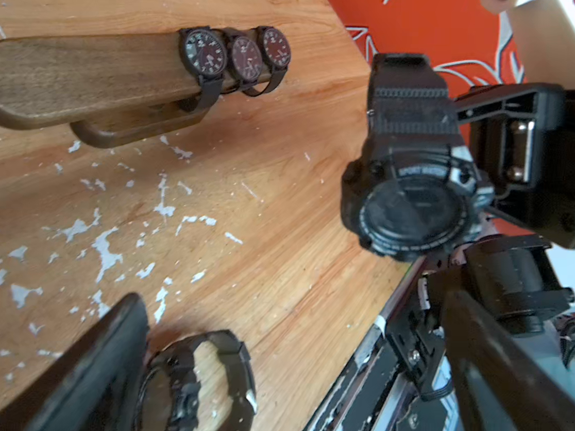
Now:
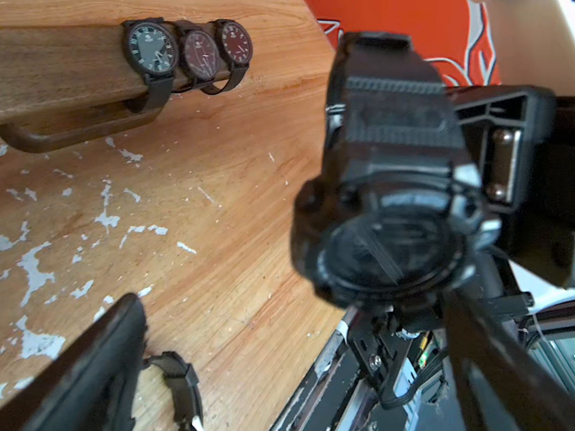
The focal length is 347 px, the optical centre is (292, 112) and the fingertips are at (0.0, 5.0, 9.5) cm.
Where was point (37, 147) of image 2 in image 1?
[105, 142]
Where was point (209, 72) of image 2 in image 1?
[253, 74]
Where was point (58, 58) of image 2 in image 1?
[128, 62]
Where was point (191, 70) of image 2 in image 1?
[238, 72]
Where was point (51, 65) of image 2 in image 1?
[123, 68]
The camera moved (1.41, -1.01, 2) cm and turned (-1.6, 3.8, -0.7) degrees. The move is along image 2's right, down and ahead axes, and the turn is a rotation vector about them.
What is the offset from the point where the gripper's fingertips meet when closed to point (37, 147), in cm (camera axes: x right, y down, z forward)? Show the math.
In image 1: (105, 142)
Lens distortion: small
Corrected for the turn = (105, 142) rotated by (1.6, -3.8, 0.7) degrees = (74, 131)
Parallax in x = 74 − 37 = 37 px
Pixels from centre = 74 − 292 = -218 px
Depth = (focal length × move right − pixels from centre × move ahead) ÷ parallax = (347 × 1.41 − (-218) × 2) ÷ 37 = (489.27 − (-436)) ÷ 37 = 925.27 ÷ 37 = 25.0 cm
Right of the camera = (x − centre x) × depth ÷ focal length = (37 − 292) × 25.0 ÷ 347 = -18.4 cm
Down from the camera = (y − centre y) × depth ÷ focal length = (147 − 112) × 25.0 ÷ 347 = 2.5 cm
Offset = (right, down, depth) − fingertips = (-18.4, 2.5, 25.0) − (0.0, 5.0, 9.5) = (-18.4, -2.5, 15.5) cm
Between the fingers? no
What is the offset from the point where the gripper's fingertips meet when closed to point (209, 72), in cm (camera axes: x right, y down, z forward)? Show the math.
In image 1: (253, 74)
Lens distortion: small
Corrected for the turn = (253, 74) rotated by (1.6, -3.8, 0.7) degrees = (230, 63)
Parallax in x = 230 − 209 = 21 px
Pixels from centre = 230 − 292 = -62 px
Depth = (focal length × move right − pixels from centre × move ahead) ÷ parallax = (347 × 1.41 − (-62) × 2) ÷ 21 = (489.27 − (-124)) ÷ 21 = 613.27 ÷ 21 = 29.2 cm
Right of the camera ≈ -7.0 cm
Down from the camera ≈ -3.2 cm
Offset = (right, down, depth) − fingertips = (-7.0, -3.2, 29.2) − (0.0, 5.0, 9.5) = (-7.0, -8.2, 19.7) cm
Between the fingers? no
